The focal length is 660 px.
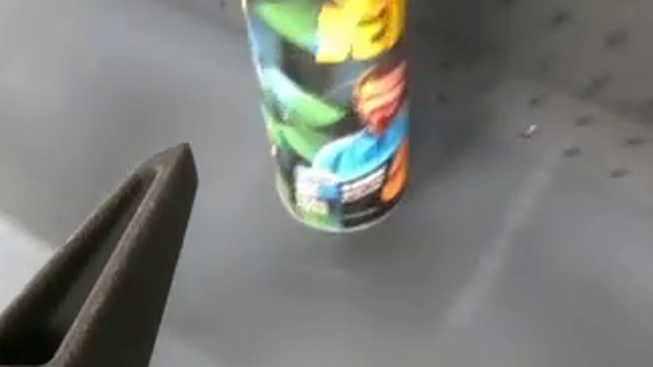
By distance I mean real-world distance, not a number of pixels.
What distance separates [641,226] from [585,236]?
2.7cm

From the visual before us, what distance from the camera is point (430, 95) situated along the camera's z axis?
34.0 centimetres

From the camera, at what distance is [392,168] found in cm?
29.7

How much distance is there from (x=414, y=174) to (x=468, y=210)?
0.116 ft

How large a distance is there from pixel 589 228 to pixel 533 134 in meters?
0.056

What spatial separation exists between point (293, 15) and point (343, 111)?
46 millimetres

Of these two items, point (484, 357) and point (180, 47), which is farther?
point (180, 47)

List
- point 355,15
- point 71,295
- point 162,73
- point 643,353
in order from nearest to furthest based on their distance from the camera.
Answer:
point 71,295 < point 355,15 < point 643,353 < point 162,73

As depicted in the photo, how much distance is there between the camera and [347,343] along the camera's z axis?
0.975 ft

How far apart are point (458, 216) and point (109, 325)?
25.7 centimetres

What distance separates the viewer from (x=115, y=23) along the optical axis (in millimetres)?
453

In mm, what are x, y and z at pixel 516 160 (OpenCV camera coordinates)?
(99, -12, 330)

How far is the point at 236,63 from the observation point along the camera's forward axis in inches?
16.44

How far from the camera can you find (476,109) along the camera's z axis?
325 mm

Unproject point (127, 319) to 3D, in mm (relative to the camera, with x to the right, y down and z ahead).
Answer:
(-27, 19, 97)

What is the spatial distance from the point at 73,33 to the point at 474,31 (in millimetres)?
280

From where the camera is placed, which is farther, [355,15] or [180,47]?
[180,47]

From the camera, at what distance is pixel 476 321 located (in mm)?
296

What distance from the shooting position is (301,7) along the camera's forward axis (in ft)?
0.708

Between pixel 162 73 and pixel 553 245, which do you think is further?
pixel 162 73

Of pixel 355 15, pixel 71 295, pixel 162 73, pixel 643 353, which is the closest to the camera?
pixel 71 295

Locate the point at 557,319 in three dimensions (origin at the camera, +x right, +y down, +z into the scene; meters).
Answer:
(0.107, 0.063, 0.292)

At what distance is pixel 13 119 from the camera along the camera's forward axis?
0.409 metres
